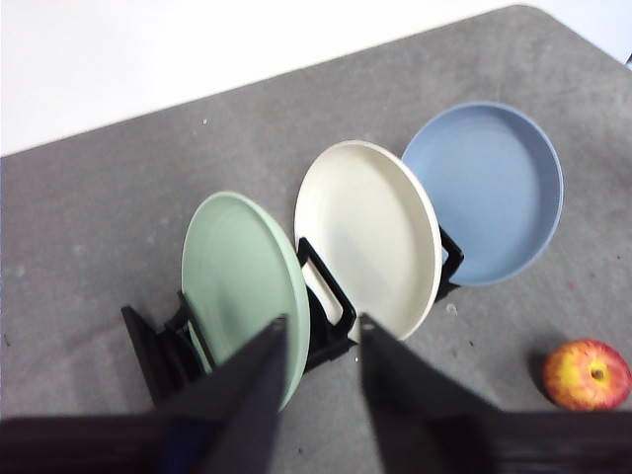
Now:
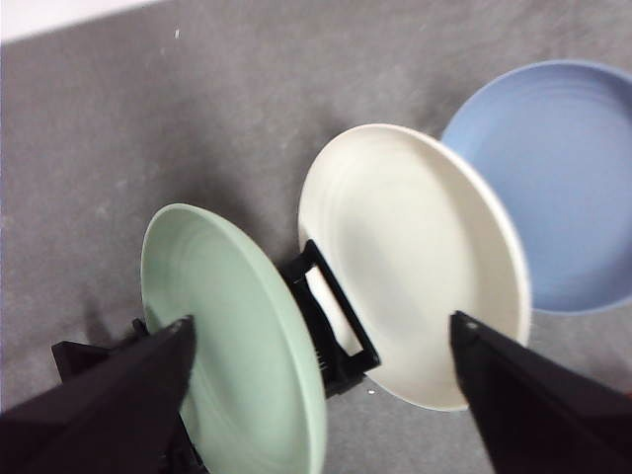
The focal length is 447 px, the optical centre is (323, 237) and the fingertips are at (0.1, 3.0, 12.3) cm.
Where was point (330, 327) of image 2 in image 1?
[322, 309]
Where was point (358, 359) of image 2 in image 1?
[342, 324]
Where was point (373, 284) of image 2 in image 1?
[349, 266]
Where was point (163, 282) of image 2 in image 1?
[197, 272]
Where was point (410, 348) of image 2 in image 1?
[378, 306]
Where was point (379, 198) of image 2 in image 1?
[349, 202]
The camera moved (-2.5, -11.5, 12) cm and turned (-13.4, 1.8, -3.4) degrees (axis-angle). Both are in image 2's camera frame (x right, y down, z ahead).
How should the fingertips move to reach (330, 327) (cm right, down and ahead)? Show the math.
Match in image 1: (322, 309)
Lens distortion: small
Corrected for the turn = (322, 309) rotated by (13.4, -1.8, 3.4) degrees = (307, 203)
Shift in y = 203 - 327 = -124 px
Pixels from centre = 203 - 237 = -34 px
Depth = (focal length * move down - pixels from centre * move ahead) / shift = (447 * (-11.5) - (-34) * 12) / (-124) = (-5140.5 - (-408)) / (-124) = -4732.5 / (-124) = 38.2 cm
Right of the camera = (x - centre x) * depth / focal length = (330 - 323) * 38.2 / 447 = 0.6 cm
Down from the camera = (y - centre y) * depth / focal length = (327 - 237) * 38.2 / 447 = 7.7 cm
Offset = (right, down, depth) - fingertips = (0.6, 7.7, 38.2) - (0.1, 3.0, 12.3) = (0.5, 4.7, 25.9) cm
Between the fingers? no
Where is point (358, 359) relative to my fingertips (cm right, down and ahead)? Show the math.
Match in image 1: (342, 324)
Lens distortion: small
Corrected for the turn = (342, 324) rotated by (13.4, -1.8, 3.4) degrees = (326, 219)
Shift in y = 219 - 359 = -140 px
Pixels from centre = 219 - 237 = -18 px
Depth = (focal length * move down - pixels from centre * move ahead) / shift = (447 * (-11.5) - (-18) * 12) / (-140) = (-5140.5 - (-216)) / (-140) = -4924.5 / (-140) = 35.2 cm
Right of the camera = (x - centre x) * depth / focal length = (358 - 323) * 35.2 / 447 = 2.8 cm
Down from the camera = (y - centre y) * depth / focal length = (359 - 237) * 35.2 / 447 = 9.6 cm
Offset = (right, down, depth) - fingertips = (2.8, 9.6, 35.2) - (0.1, 3.0, 12.3) = (2.7, 6.6, 22.9) cm
Between the fingers? no
